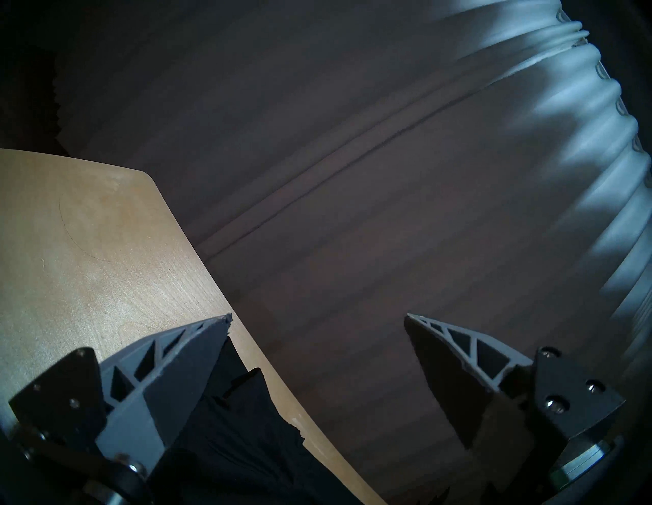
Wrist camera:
> Judging from the image, how far is the spot at [174, 265] from the spot at [146, 239]? Measure in mm.
roughly 53 mm
> Report the depth value at the spot at [174, 265]. Measure in mm.
roughly 347 mm
> Can you tell how far the spot at [340, 380] is from the camera? Measure in mm.
roughly 990 mm
